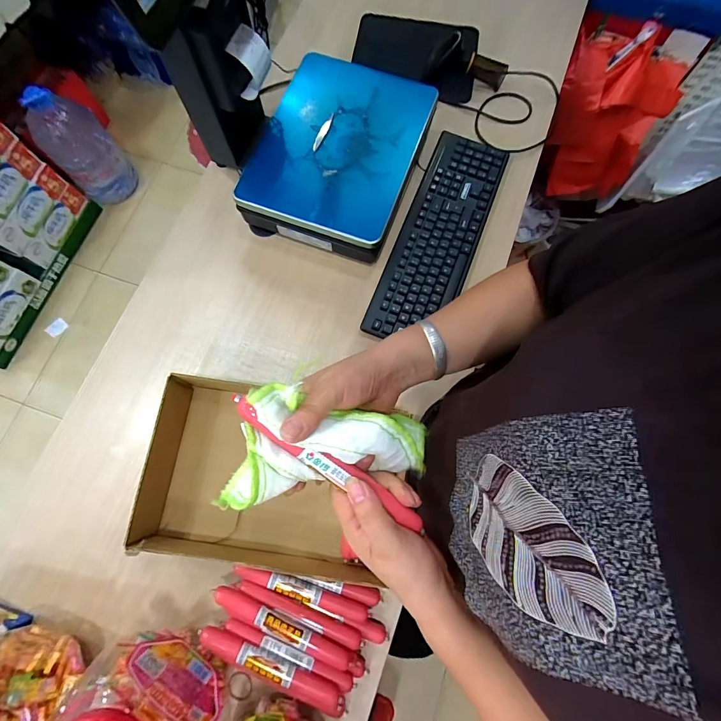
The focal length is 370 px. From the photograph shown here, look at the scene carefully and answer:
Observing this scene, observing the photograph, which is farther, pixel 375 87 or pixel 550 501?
pixel 375 87

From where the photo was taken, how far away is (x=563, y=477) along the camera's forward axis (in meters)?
0.222

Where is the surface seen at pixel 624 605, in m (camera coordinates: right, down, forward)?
(0.132, 0.122, 0.185)

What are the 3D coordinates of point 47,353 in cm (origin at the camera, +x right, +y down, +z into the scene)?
(-129.9, -2.8, 153.7)

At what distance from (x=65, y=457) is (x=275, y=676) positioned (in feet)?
1.475

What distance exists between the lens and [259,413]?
27.6cm

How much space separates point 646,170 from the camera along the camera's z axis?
1.198 m

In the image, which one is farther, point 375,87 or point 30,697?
point 375,87

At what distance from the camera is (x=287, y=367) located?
620 mm

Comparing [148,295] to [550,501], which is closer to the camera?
[550,501]

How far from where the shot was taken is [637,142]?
3.803 feet

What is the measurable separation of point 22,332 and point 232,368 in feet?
4.929

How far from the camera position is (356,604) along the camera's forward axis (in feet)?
1.662

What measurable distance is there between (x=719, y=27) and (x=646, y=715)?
161.5 centimetres

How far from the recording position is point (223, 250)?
669mm

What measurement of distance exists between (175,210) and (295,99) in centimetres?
130.3

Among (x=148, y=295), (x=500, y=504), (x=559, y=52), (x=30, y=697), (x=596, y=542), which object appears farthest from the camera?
(x=559, y=52)

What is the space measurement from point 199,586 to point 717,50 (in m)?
1.787

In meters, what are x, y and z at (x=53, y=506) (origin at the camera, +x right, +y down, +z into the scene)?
(-0.472, 0.225, 0.569)

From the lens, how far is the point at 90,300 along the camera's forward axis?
1.586 metres

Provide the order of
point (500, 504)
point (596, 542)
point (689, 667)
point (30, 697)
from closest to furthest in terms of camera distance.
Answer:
point (689, 667) < point (596, 542) < point (500, 504) < point (30, 697)

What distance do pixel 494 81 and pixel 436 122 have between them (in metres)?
0.175

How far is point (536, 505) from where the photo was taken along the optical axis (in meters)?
0.231
